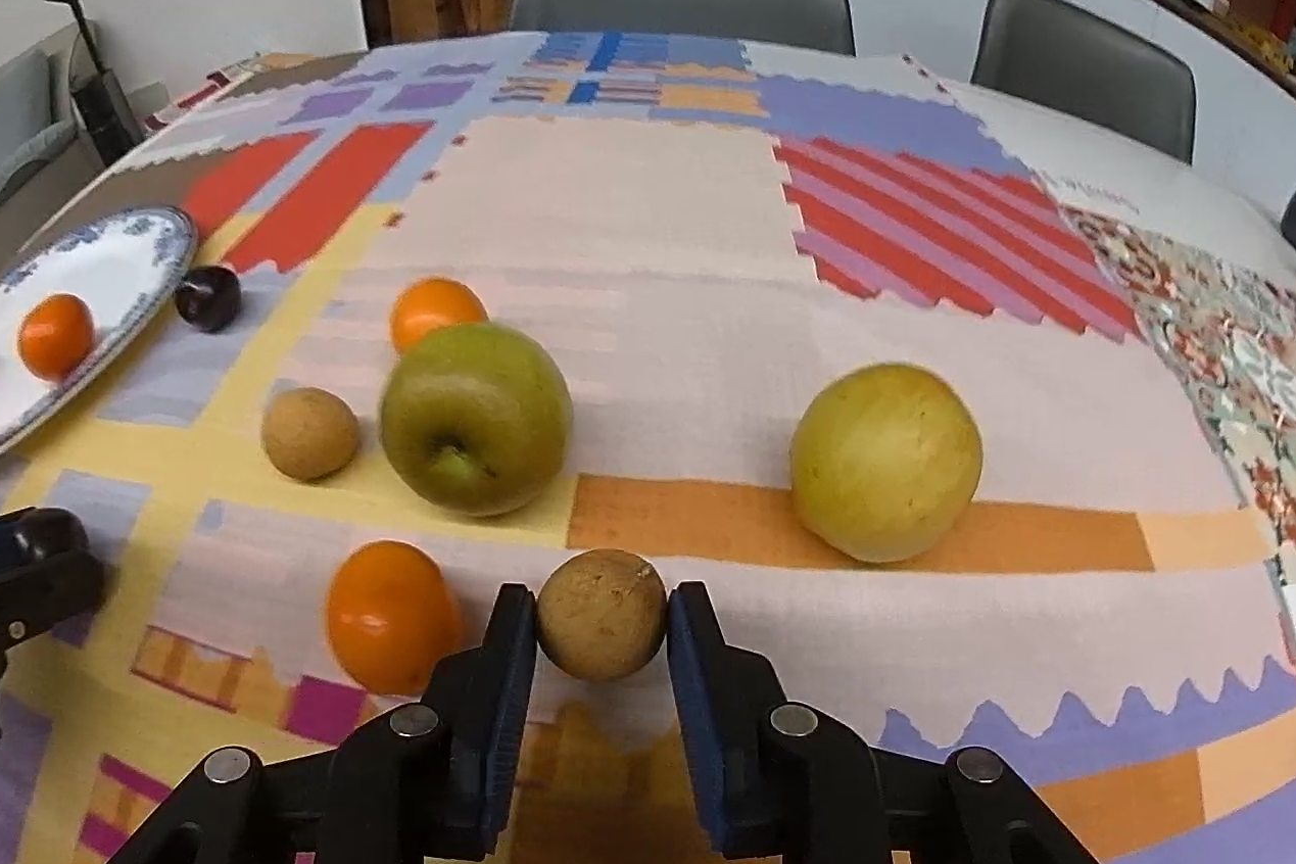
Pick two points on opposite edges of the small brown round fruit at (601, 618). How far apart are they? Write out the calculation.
True size ≈ 2.5 cm
Edge pixels: (601, 548), (601, 682)
Size in the image = 682 - 548 = 134 px
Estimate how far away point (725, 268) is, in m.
0.246
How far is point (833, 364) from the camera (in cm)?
20.9
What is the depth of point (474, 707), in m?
0.080
